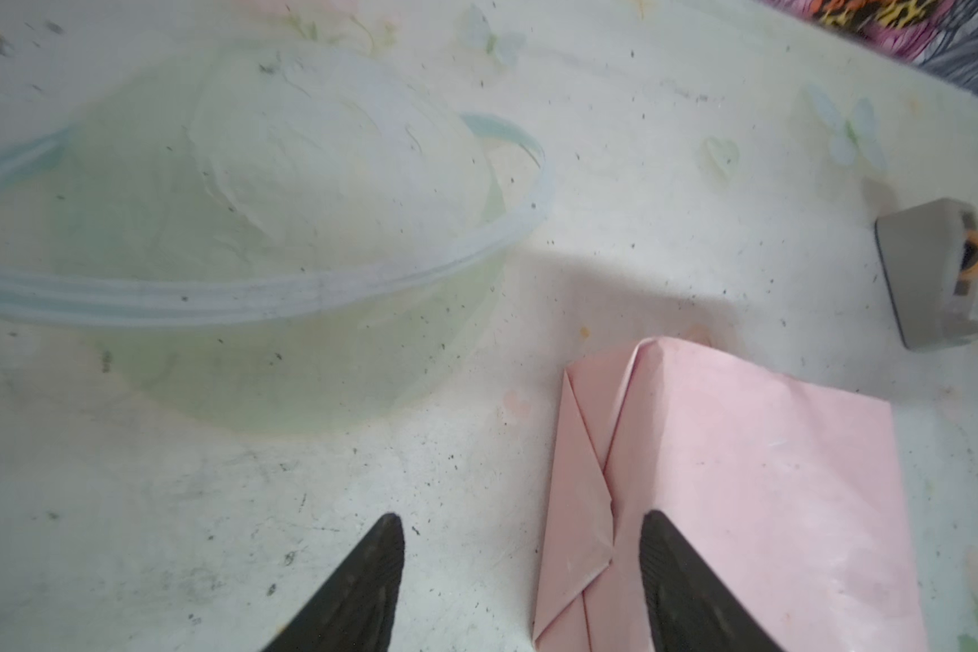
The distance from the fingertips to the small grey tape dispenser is 0.421 meters.
